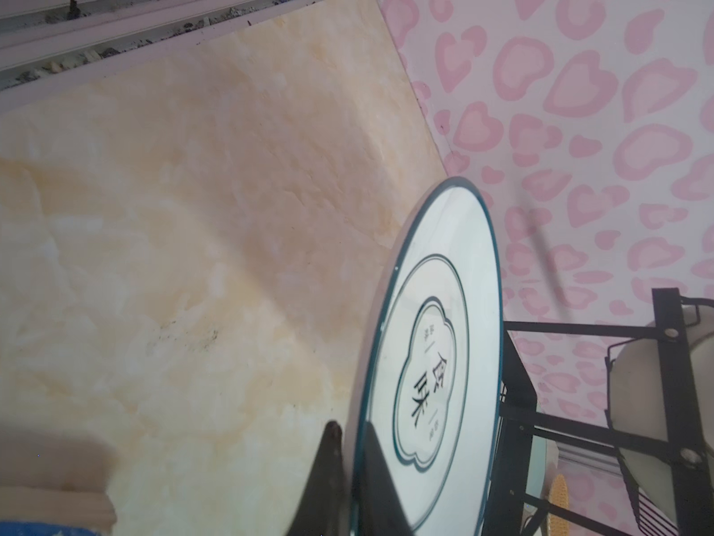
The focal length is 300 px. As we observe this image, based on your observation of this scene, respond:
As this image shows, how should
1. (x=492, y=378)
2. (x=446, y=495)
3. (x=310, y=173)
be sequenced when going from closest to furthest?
(x=446, y=495) < (x=492, y=378) < (x=310, y=173)

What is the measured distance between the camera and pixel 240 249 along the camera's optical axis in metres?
0.25

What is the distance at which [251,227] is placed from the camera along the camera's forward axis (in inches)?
10.09

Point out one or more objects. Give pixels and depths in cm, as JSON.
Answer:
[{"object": "plate", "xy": [436, 353], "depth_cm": 16.3}]

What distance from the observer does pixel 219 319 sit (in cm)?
23.1

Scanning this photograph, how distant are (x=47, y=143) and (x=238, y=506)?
0.26 m

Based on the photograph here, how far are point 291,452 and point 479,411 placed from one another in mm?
165

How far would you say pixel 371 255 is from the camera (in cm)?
36.3

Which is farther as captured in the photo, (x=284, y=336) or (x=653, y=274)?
(x=653, y=274)

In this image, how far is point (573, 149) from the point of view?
1.451 feet

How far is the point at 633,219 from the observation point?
462 mm

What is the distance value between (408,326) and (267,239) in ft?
0.57

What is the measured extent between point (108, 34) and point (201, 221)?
0.14 meters

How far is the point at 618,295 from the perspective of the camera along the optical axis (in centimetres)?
54.6

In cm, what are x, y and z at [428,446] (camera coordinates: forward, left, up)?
(16.4, -3.8, -9.1)

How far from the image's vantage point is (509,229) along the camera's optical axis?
22.23 inches

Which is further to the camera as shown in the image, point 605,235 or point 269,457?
point 605,235

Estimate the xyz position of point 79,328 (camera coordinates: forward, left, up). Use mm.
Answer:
(172, 165, -34)
